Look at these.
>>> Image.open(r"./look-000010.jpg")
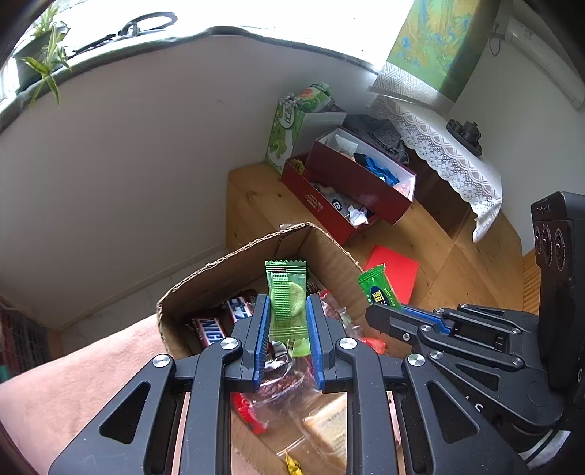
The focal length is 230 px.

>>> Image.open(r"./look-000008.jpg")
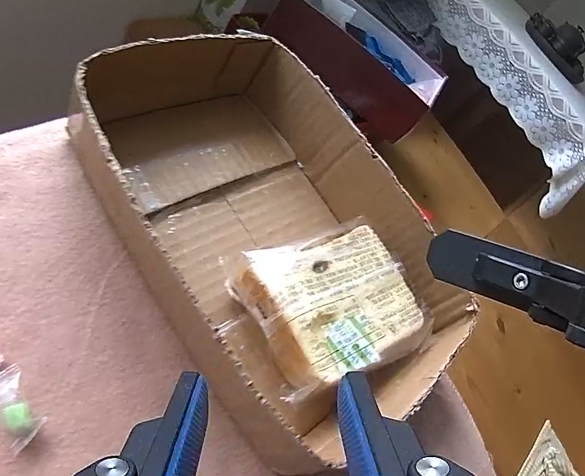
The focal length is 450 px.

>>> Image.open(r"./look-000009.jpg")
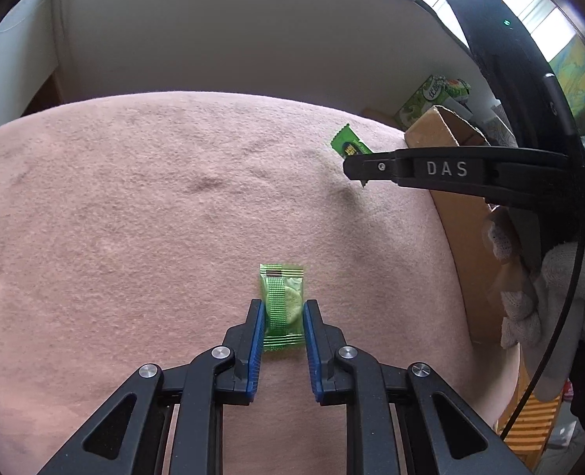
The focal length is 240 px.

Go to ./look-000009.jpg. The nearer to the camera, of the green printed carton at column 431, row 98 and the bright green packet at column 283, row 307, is the bright green packet.
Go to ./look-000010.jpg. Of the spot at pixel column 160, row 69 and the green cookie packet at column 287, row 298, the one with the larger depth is the spot at pixel column 160, row 69.
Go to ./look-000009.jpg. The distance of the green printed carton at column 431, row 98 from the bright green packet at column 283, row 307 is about 85 centimetres.
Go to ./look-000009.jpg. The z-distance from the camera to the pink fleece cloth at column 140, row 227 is 12 centimetres.
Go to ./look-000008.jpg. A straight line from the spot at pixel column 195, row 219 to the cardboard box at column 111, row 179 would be 8 centimetres long.
